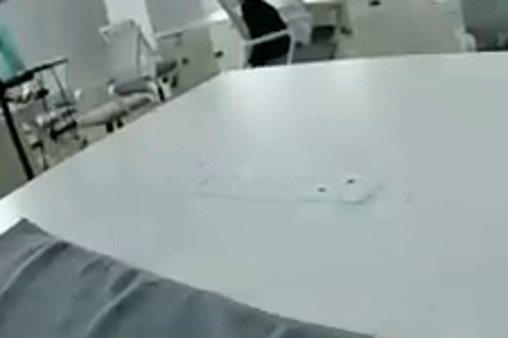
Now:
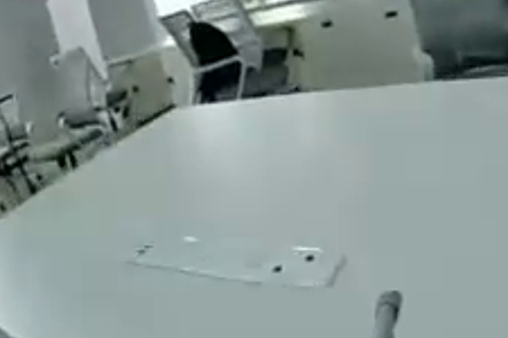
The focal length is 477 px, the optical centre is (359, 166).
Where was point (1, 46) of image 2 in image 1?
[53, 15]
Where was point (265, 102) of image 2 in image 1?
[314, 67]
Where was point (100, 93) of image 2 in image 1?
[150, 63]
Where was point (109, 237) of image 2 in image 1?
[169, 171]
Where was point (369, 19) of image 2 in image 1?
[415, 0]
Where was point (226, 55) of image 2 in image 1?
[276, 29]
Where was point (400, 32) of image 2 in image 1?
[445, 13]
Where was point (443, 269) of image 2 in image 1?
[462, 191]
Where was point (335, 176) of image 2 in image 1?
[375, 124]
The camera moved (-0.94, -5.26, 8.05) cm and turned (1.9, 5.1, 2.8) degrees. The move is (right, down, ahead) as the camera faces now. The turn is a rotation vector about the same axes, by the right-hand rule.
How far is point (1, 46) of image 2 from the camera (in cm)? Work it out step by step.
In image 1: (53, 15)
Lens distortion: too large to triangulate
Depth by eye ~ 364.4 cm
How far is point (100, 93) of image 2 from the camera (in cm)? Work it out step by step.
In image 1: (150, 63)
Lens distortion: too large to triangulate
Depth by eye ~ 310.4 cm
